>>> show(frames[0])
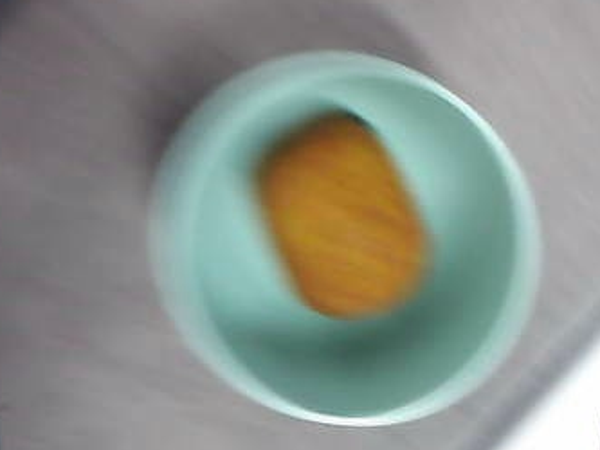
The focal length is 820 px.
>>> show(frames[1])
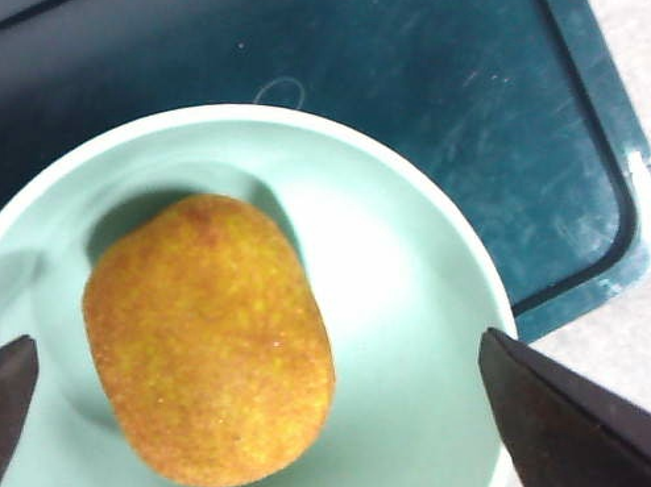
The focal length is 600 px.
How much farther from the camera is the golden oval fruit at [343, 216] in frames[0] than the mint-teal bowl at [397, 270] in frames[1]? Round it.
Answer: 12cm.
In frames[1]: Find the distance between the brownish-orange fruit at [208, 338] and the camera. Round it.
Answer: Roughly 14cm.
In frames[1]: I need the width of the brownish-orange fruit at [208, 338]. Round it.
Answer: Roughly 6cm.
